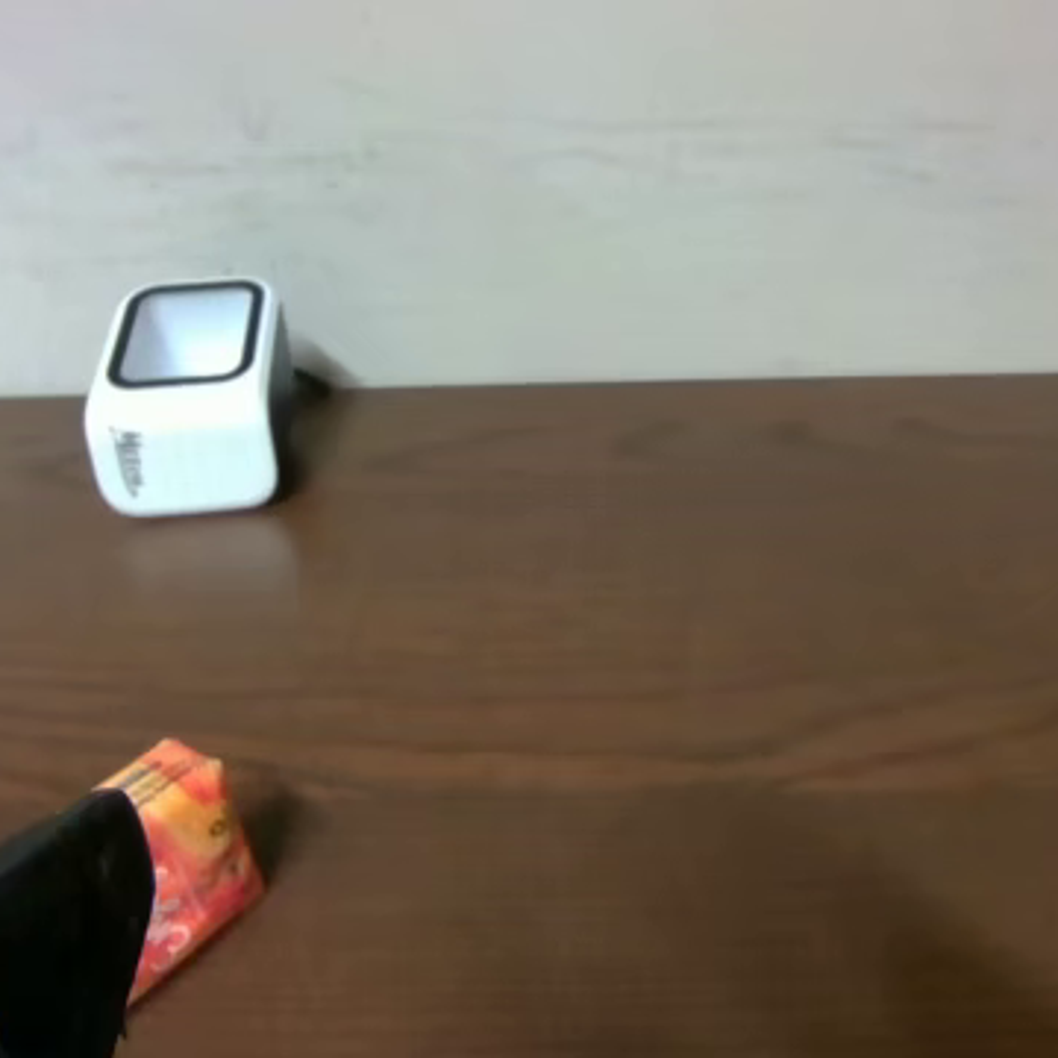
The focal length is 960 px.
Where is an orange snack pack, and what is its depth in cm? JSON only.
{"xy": [171, 777], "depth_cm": 25.5}
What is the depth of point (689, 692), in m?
0.355
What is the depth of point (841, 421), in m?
0.547
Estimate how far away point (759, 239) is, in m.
0.549
